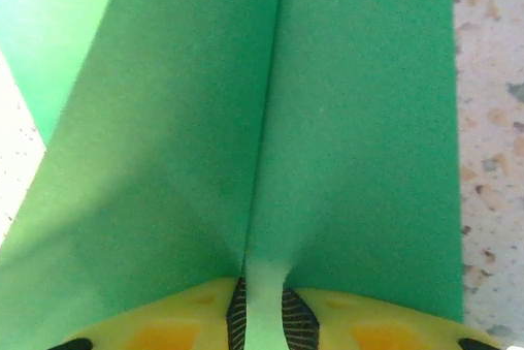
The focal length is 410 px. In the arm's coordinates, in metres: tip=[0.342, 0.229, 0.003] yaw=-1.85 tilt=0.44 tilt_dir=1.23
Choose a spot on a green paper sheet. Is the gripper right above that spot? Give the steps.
Green paper sheet: pixel (258, 119)
Where the gripper would land: (273, 296)
Gap right in the picture ≈ -0.001 m
Gap up in the picture ≈ 0.044 m
Picture right, in the arm's axes = (cos(yaw), sin(yaw)) = (cos(-1.85), sin(-1.85)) = (-0.276, -0.961)
Picture up, in the arm's axes = (-sin(yaw), cos(yaw)) = (0.961, -0.276)
Move = gap right × picture right + gap up × picture up = -0.001 × (-0.276, -0.961) + 0.044 × (0.961, -0.276) = (0.043, -0.011) m
Goal = tip + move = (0.342, 0.229) + (0.043, -0.011) = (0.385, 0.218) m
Distance to move = √(0.043² + (-0.011)²) = 0.044 m
Lined up (within 0.02 m)? 0.044 ≥ 0.02, so no
